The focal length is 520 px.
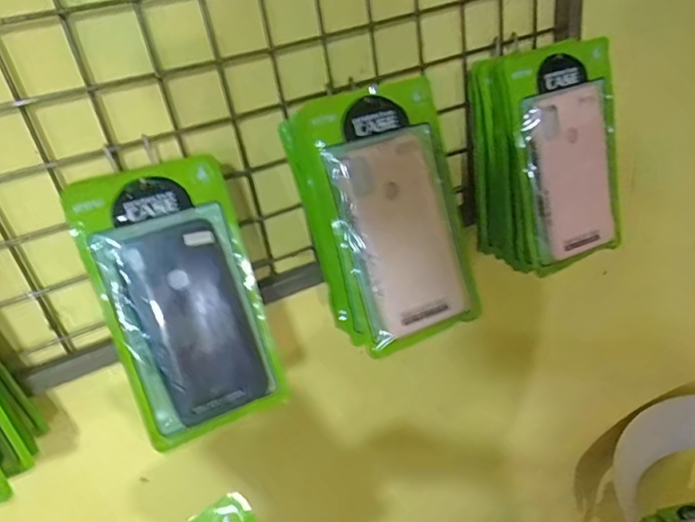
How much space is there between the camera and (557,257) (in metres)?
0.52

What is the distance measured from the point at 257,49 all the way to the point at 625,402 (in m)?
1.44

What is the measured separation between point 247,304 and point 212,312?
2.8 centimetres

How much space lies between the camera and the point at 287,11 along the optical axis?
1.479 feet

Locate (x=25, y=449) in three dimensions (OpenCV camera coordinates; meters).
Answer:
(-0.262, 0.154, 0.426)

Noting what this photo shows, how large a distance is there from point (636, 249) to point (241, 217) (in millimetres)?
874

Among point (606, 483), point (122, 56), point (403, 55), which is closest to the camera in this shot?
point (122, 56)

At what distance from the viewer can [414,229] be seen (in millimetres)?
433

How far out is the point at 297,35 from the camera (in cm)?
46.3

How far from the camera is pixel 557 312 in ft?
4.44

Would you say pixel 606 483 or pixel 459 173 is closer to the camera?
pixel 459 173

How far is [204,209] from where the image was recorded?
0.41 meters

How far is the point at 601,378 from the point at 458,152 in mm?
1096

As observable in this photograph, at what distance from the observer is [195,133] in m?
0.46

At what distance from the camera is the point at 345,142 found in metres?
0.41

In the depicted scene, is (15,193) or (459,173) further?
(459,173)

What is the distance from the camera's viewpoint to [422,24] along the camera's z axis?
503 millimetres

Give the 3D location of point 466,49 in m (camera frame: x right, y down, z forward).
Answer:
(0.122, -0.216, 0.536)

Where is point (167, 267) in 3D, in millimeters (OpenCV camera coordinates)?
(-139, 5, 404)

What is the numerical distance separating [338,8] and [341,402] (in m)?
0.45

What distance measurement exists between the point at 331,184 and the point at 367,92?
0.08 m

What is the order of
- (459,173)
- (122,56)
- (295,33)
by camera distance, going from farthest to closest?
(459,173)
(295,33)
(122,56)

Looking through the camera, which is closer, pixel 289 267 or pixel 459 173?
pixel 289 267
